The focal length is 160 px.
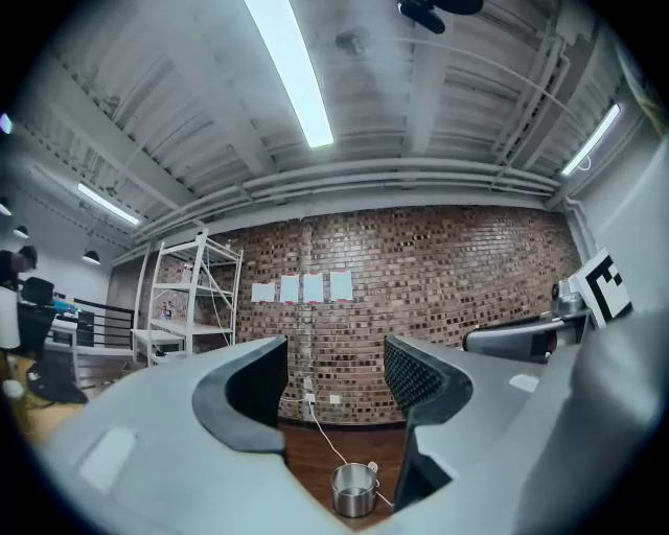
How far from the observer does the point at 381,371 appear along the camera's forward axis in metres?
1.250

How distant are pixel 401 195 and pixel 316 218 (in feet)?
3.568

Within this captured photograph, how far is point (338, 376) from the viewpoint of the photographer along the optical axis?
4.221 feet

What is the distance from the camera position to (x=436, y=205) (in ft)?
5.522

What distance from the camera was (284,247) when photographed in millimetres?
1781

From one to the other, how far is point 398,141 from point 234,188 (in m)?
1.953

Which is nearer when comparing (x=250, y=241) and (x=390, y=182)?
(x=390, y=182)

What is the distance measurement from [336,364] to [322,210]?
1.680 m

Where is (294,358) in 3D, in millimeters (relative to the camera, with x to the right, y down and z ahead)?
(-429, 951, 1387)

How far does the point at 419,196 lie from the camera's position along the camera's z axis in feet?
5.737

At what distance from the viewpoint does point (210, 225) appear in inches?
84.01

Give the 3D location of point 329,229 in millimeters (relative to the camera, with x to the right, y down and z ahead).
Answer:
(-91, -379, 1770)

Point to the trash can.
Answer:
(353, 489)

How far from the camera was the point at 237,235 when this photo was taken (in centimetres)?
195.6

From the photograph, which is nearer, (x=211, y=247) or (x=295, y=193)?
(x=211, y=247)

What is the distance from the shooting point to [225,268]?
1823mm

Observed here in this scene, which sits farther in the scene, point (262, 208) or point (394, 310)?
point (262, 208)

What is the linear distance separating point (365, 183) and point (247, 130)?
132.4cm
